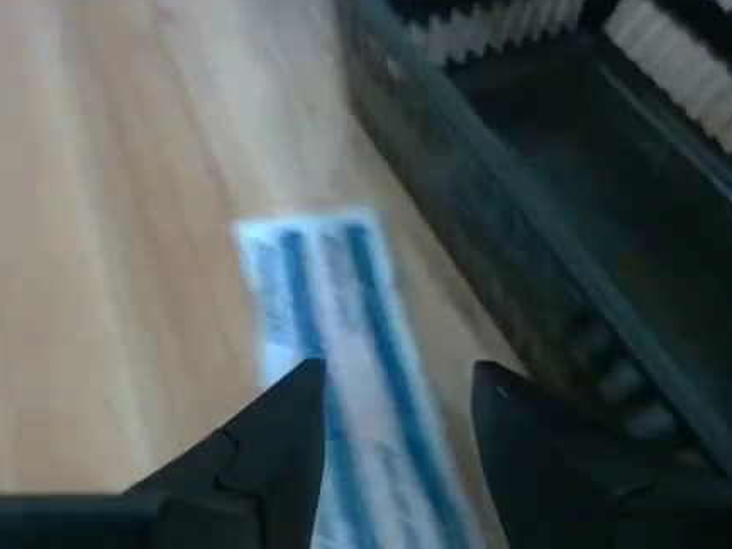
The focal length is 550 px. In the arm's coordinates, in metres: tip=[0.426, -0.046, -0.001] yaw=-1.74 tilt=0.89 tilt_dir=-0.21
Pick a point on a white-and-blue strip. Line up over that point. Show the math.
White-and-blue strip: pixel (332, 334)
Spot straight below the gripper: (396, 397)
Error right in the picture ~ -0.014 m
Error up in the picture ~ 0.014 m
Picture right, in the arm's axes = (cos(yaw), sin(yaw)) = (cos(-1.74), sin(-1.74)) = (-0.168, -0.986)
Picture up, in the arm's axes = (-sin(yaw), cos(yaw)) = (0.986, -0.168)
Move = error right * picture right + error up * picture up = -0.014 * (-0.168, -0.986) + 0.014 * (0.986, -0.168) = (0.016, 0.011) m
New position = tip + move = (0.426, -0.046) + (0.016, 0.011) = (0.442, -0.035) m
Length of the move = sqrt(0.016**2 + 0.011**2) = 0.019 m
Lined up before moving (within 0.02 m)? 0.019 < 0.02, so yes
